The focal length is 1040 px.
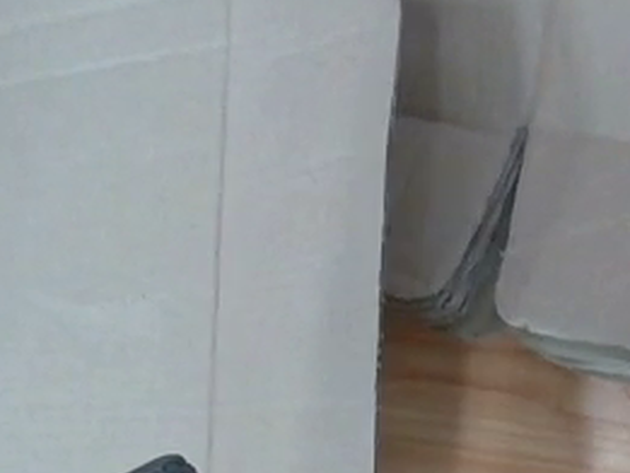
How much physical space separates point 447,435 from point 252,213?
0.08m

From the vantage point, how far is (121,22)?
0.995 feet

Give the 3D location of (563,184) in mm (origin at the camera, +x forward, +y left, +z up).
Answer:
(254, -62, 13)

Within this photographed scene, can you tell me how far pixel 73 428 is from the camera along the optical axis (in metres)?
0.28

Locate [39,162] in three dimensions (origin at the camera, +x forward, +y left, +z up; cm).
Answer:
(31.0, 7.3, 1.9)

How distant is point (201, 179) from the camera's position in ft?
0.91

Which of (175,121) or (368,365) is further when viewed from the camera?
(175,121)

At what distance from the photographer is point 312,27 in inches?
10.60

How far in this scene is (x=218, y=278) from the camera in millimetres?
269

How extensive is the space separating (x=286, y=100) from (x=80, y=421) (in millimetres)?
99

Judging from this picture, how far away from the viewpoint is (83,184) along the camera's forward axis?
300 millimetres

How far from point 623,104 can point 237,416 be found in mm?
123

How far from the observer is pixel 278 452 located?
0.24m

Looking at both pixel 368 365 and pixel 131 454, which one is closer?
pixel 368 365

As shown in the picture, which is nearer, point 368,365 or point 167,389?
point 368,365

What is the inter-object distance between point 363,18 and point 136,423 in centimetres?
11.6

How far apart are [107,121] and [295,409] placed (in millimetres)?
102

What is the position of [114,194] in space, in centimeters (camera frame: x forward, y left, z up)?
(29.3, 5.1, 1.0)

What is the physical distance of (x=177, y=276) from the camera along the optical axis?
0.28 m

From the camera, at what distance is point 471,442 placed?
0.931 feet

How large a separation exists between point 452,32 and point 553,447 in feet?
0.37
